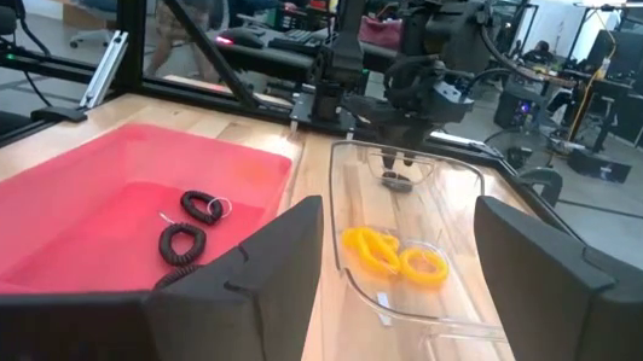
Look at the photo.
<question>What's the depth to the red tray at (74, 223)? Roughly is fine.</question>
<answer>about 34 centimetres</answer>
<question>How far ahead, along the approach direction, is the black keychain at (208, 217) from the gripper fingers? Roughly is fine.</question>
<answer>about 25 centimetres</answer>
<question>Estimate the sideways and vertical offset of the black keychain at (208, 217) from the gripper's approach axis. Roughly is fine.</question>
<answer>left: 17 centimetres; down: 15 centimetres</answer>
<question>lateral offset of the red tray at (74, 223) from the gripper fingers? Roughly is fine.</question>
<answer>left: 27 centimetres</answer>
